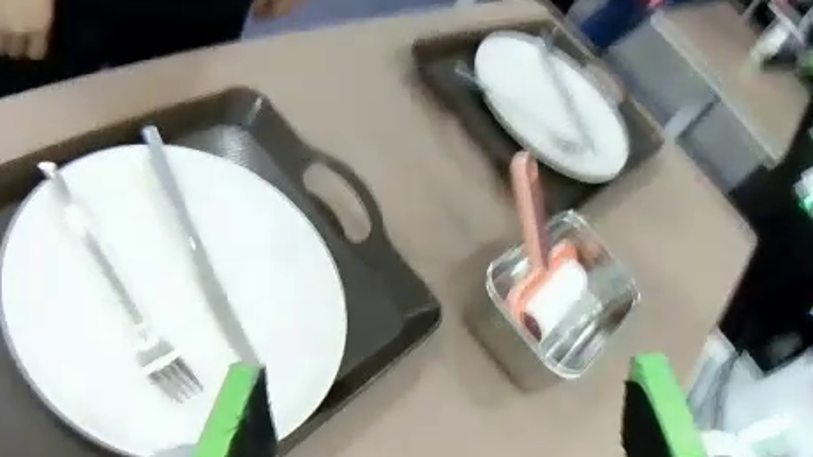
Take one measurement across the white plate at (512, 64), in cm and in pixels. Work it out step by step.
Physical span ≈ 26.0 cm
Edge pixels: (484, 40), (617, 172)
Span in the image = √((617 − 484)² + (172 − 40)²) = 187 px
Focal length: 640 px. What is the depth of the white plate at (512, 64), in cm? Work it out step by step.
Distance = focal length × physical span ÷ span in the image = 640 × 26.0 ÷ 187 = 89.0 cm
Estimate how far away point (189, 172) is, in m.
0.489
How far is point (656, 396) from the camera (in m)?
0.118
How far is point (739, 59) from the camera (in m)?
2.136
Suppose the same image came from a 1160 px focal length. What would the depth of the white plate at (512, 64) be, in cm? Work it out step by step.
Distance = focal length × physical span ÷ span in the image = 1160 × 26.0 ÷ 187 = 161.3 cm
